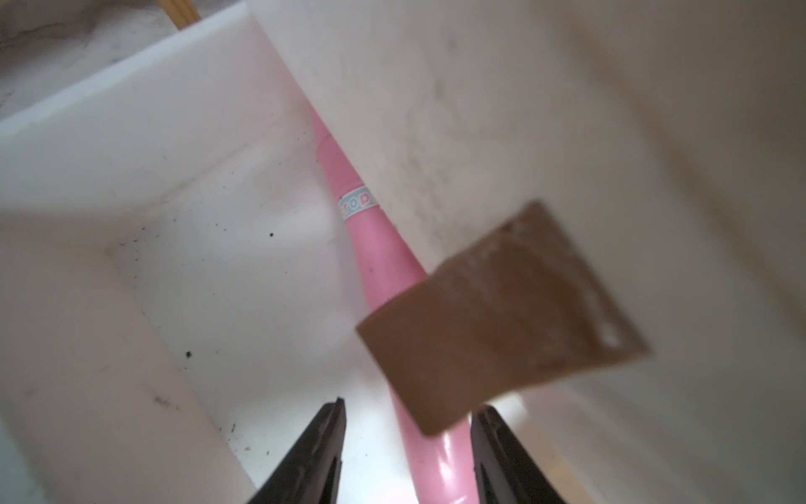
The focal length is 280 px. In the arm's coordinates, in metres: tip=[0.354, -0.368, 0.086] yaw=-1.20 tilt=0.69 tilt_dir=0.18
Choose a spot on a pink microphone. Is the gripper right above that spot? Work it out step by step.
Pink microphone: at (379, 257)
Going straight down, the gripper lands at: (388, 378)
Error right in the picture ≈ -0.009 m
Error up in the picture ≈ 0.056 m
Picture right, in the arm's axes = (cos(yaw), sin(yaw)) = (cos(-1.20), sin(-1.20)) = (0.362, -0.932)
Picture up, in the arm's axes = (-sin(yaw), cos(yaw)) = (0.932, 0.362)
Move = error right * picture right + error up * picture up = -0.009 * (0.362, -0.932) + 0.056 * (0.932, 0.362) = (0.049, 0.029) m
Target = tip + move = (0.354, -0.368) + (0.049, 0.029) = (0.403, -0.339) m
Length of the move = sqrt(0.049^2 + 0.029^2) = 0.057 m
Lined up (within 0.02 m)? 0.057 >= 0.02, so no
